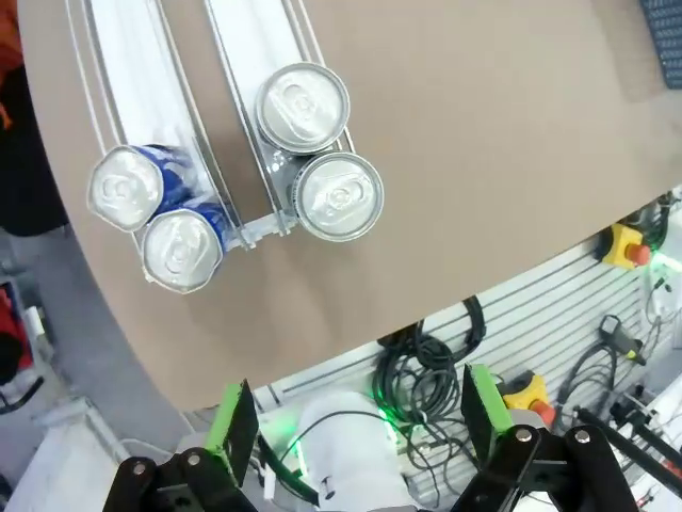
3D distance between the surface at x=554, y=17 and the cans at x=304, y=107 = 39.6 cm.
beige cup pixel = No beige cup visible.
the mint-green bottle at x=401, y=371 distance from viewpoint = Not visible.
